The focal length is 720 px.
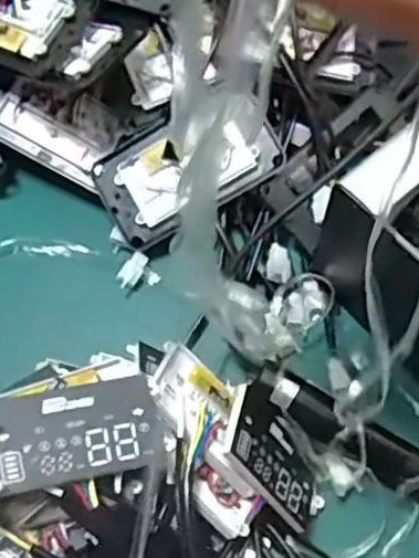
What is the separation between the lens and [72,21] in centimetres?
64.4

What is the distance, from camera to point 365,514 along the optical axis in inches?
21.80

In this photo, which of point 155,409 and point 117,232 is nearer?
point 155,409

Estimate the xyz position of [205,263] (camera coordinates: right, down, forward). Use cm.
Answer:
(-0.4, -1.1, 63.8)

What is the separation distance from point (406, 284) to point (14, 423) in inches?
13.03

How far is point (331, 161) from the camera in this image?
66.3cm

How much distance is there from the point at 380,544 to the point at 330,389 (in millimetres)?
131

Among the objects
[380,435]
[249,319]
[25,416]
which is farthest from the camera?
[249,319]

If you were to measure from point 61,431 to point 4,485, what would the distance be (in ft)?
0.16

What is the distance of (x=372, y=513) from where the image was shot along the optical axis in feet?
1.82

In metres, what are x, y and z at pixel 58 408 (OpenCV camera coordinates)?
(-0.096, 0.083, 0.447)

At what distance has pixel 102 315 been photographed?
0.65 meters

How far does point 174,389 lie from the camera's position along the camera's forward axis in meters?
0.49

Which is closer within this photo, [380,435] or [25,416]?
[25,416]

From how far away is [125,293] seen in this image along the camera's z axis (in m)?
0.65

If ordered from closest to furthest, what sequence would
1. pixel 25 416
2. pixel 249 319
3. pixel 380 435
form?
pixel 25 416, pixel 380 435, pixel 249 319

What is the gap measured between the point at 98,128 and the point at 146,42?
85 millimetres

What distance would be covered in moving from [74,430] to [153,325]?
20.2cm

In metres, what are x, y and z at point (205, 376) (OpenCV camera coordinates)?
(-0.003, 0.073, 0.521)

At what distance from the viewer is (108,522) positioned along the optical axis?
446 millimetres

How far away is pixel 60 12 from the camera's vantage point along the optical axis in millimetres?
646

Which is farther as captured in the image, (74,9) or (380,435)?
(74,9)

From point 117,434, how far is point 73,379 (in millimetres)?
52
